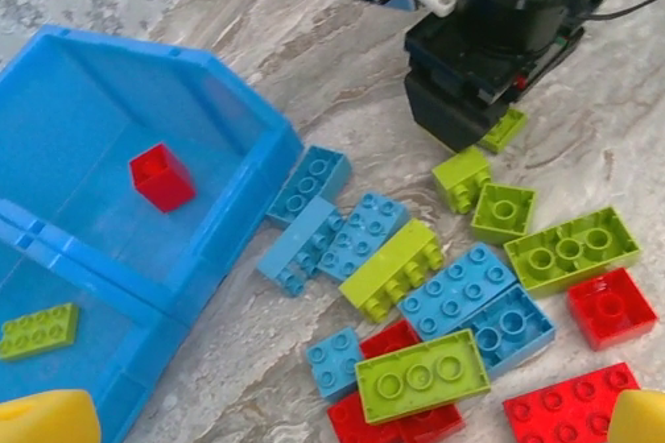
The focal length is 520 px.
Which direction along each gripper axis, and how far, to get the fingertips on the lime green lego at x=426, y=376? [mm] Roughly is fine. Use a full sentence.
The hand-frame displacement from the fingertips to the lime green lego at x=426, y=376 is 40 mm right, 113 mm down and 139 mm forward.
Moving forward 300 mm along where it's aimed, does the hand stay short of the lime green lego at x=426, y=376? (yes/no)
No.
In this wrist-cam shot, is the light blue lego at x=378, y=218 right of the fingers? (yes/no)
Yes.
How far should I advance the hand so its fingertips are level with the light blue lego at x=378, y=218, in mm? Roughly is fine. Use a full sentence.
The approach depth from the fingertips to the light blue lego at x=378, y=218 is about 242 mm.
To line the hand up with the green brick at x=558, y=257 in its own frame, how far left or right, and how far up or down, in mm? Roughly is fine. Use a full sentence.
To center the green brick at x=558, y=257 on the tool axis, the gripper moves 116 mm right and 68 mm down.
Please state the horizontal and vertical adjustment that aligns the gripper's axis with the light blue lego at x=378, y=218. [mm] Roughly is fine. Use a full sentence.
The sideways and vertical offset from the gripper's axis to the light blue lego at x=378, y=218 is 18 mm right and 71 mm down.
